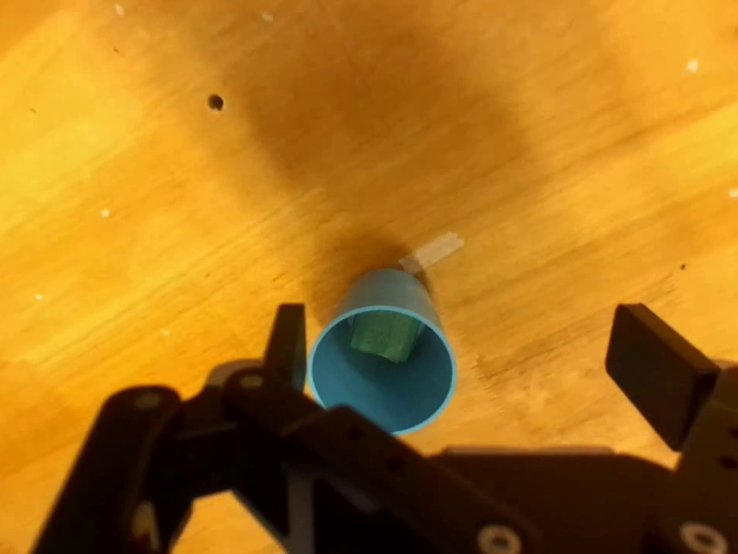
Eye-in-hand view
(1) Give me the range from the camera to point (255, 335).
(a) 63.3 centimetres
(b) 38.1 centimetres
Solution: b
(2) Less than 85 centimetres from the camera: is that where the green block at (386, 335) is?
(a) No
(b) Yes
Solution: b
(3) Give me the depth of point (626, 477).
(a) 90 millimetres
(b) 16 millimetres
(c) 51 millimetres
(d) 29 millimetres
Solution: a
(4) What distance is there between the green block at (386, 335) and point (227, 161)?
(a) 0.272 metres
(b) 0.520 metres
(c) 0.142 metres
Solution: c
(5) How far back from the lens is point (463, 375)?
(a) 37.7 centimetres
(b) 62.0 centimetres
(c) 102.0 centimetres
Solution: a
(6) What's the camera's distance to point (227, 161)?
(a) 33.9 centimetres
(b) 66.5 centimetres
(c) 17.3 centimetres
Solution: a
